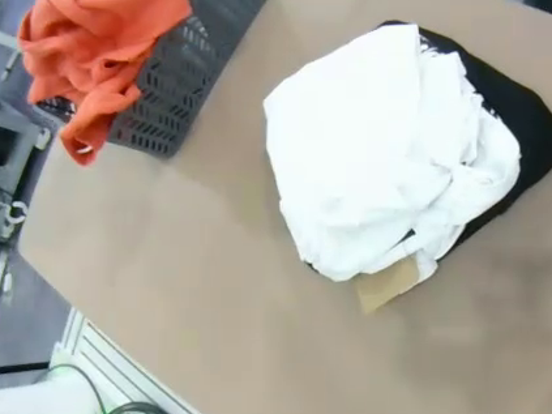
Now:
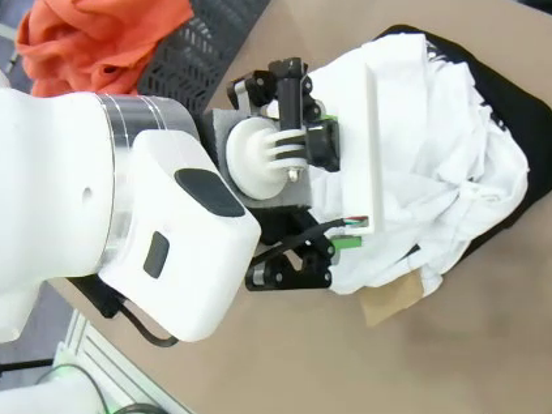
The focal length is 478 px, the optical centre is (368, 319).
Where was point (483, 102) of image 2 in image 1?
[475, 91]
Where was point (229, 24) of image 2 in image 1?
[225, 23]
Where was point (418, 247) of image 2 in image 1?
[413, 232]
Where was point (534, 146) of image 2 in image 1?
[525, 133]
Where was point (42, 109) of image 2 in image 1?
moved
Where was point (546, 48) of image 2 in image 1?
[535, 42]
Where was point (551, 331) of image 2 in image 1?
[546, 315]
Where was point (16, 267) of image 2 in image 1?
moved
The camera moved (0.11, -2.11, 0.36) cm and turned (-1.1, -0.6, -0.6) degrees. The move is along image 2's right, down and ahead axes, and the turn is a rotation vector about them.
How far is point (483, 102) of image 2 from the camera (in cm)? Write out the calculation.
Match in image 1: (475, 91)
Lens distortion: too large to triangulate
Depth by eye ≈ 40.4 cm
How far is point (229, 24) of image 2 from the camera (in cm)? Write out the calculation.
Match in image 1: (225, 23)
Lens distortion: too large to triangulate
Depth by eye ≈ 48.2 cm
